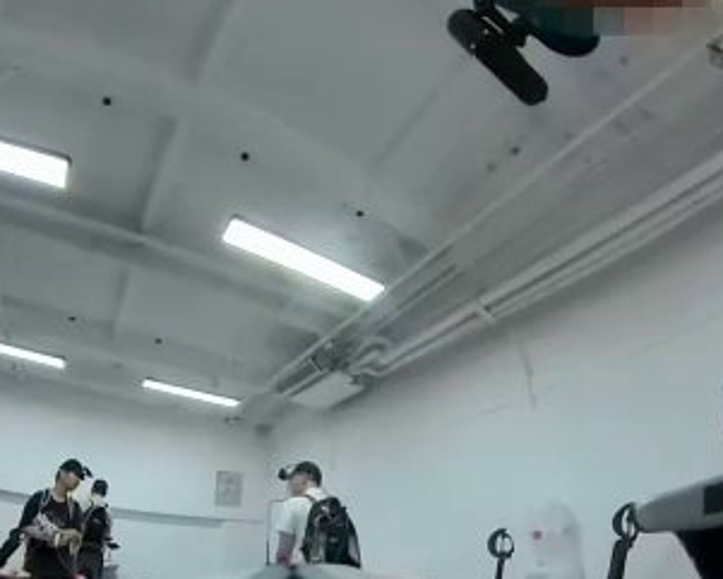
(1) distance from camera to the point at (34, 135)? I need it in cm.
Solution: Depth: 201.3 cm.
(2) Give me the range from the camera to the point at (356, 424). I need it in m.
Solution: The depth is 4.050 m.
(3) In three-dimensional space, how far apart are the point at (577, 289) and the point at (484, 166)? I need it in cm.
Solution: Roughly 122.5 cm in a straight line.
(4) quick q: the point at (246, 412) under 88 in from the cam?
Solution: nope
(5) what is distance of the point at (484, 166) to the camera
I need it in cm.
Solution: Close to 300.8 cm.
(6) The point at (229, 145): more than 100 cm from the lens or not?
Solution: yep
